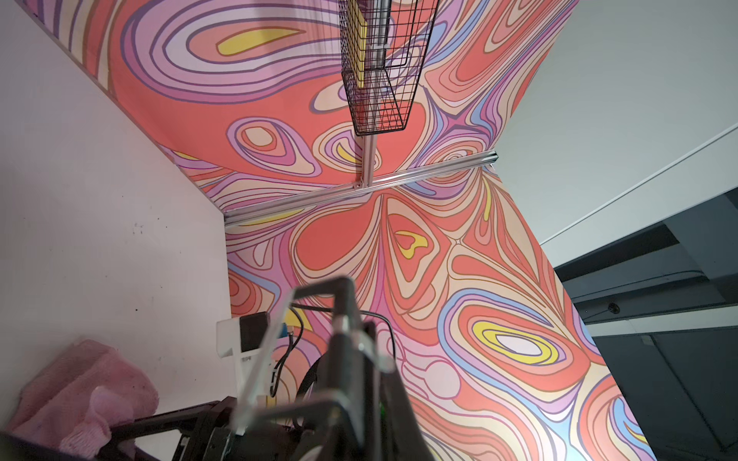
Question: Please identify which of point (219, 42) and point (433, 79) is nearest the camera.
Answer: point (219, 42)

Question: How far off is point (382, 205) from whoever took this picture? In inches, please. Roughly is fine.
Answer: 34

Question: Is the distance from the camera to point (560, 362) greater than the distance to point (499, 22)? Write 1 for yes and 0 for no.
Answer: 1

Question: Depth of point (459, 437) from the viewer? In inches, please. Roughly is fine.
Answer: 24

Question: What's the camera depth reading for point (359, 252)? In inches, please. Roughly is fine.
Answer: 31

